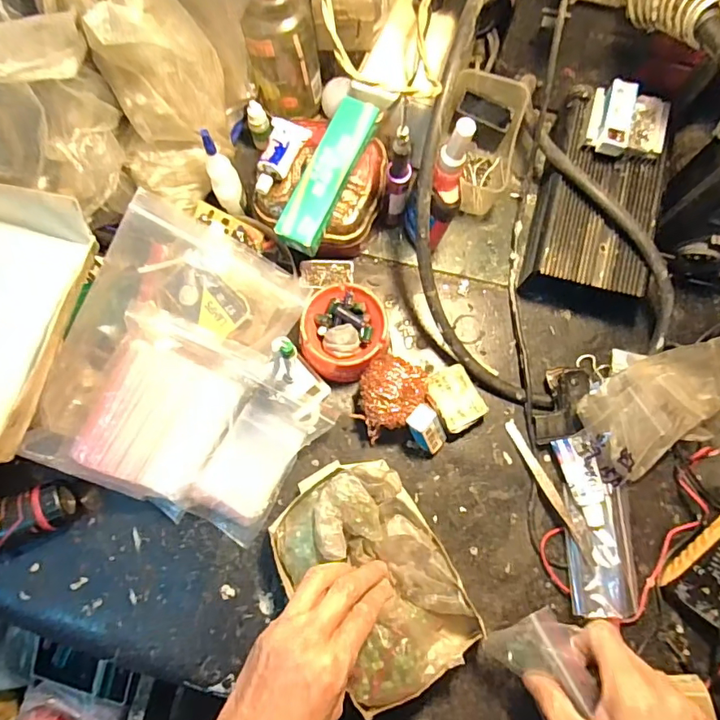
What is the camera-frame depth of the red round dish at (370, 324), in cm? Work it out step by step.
Edges: (344, 283), (344, 384)
True span across the line of sight ≈ 9.6 cm
Span in pixels = 384 − 283 = 101 px
Focal length ≈ 510 px
Distance from the camera = focal length × true span / span in pixels = 510 × 9.6 / 101 = 48.5 cm
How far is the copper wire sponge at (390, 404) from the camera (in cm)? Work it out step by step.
Edges: (366, 434), (427, 374)
True span across the line of sight ≈ 7.8 cm
Span in pixels = √((427 − 366)² + (434 − 374)²) = 86 px
Distance from the camera = focal length × true span / span in pixels = 510 × 7.8 / 86 = 46.3 cm
